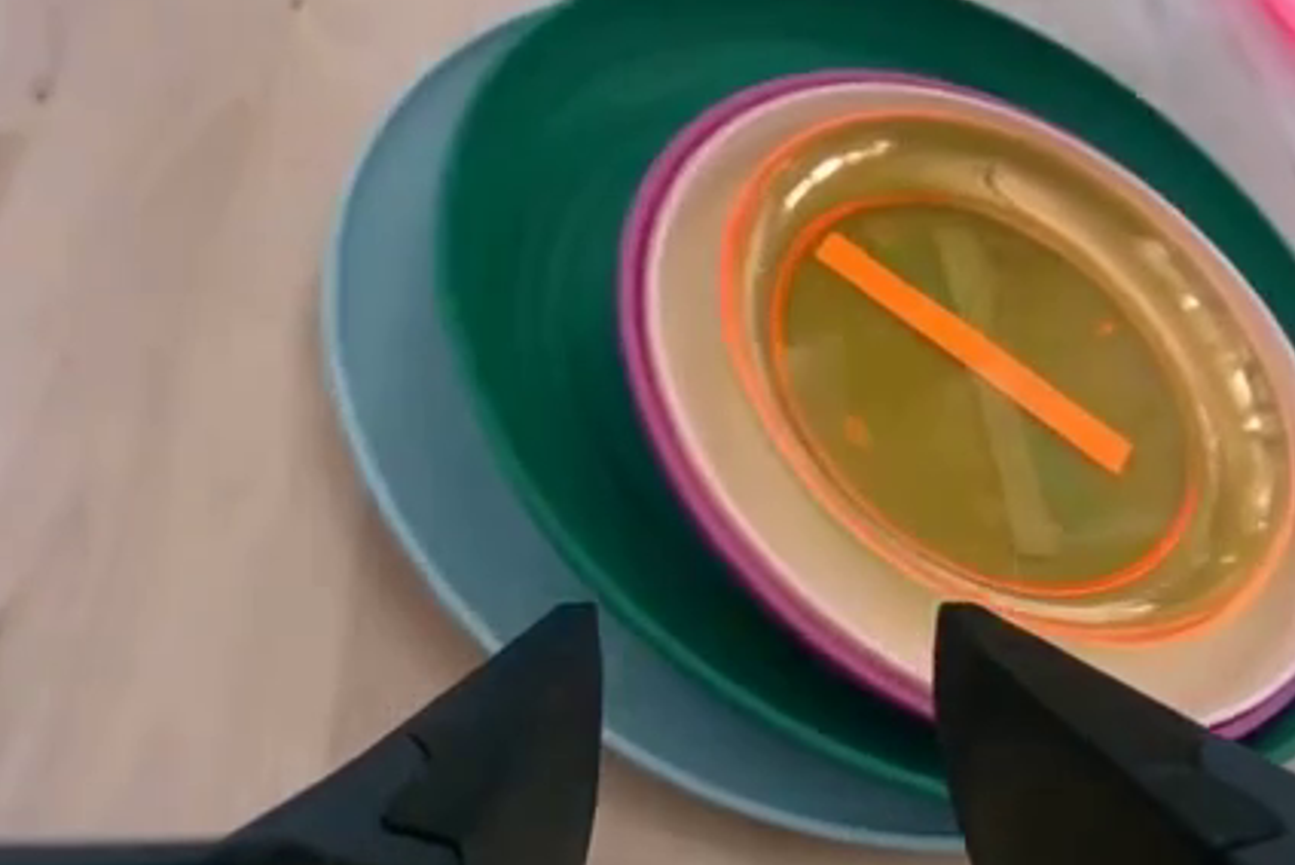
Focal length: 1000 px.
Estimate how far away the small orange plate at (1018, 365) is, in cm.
23.8
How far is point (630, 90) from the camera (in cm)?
26.7
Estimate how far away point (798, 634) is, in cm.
18.7
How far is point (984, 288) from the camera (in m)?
0.267
